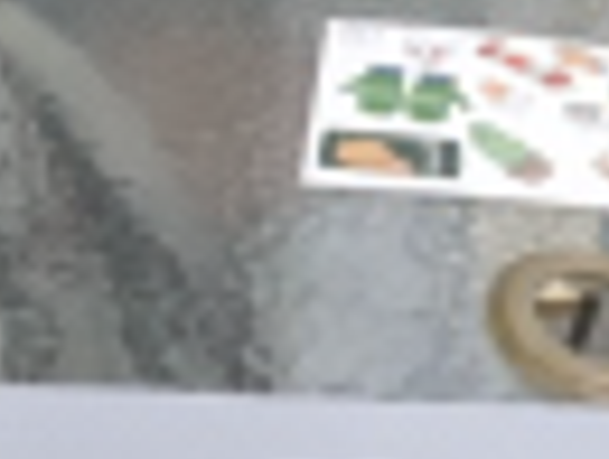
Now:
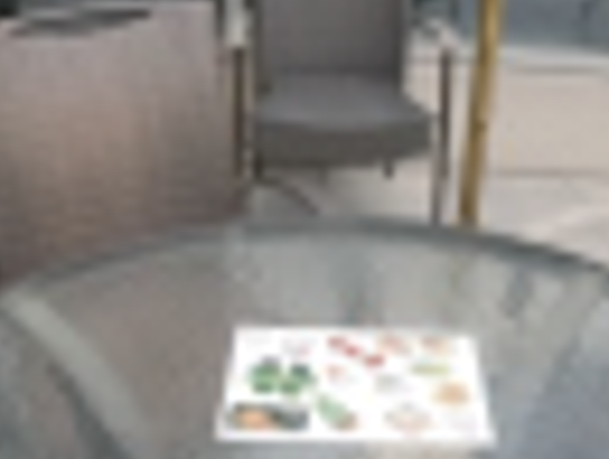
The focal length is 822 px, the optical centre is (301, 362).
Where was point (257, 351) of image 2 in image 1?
[362, 56]
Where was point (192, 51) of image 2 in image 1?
out of view
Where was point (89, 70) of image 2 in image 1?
out of view
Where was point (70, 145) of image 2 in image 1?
out of view
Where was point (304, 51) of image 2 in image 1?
out of view
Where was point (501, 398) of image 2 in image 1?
out of view
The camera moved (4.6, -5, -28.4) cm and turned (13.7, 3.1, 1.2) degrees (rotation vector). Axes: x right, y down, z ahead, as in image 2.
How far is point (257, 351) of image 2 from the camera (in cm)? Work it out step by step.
Match in image 1: (362, 56)
Lens distortion: too large to triangulate
Depth ≈ 73.2 cm
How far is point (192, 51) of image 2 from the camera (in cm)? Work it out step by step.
Match in image 1: out of view, so can't triangulate
Depth ≈ 145.8 cm
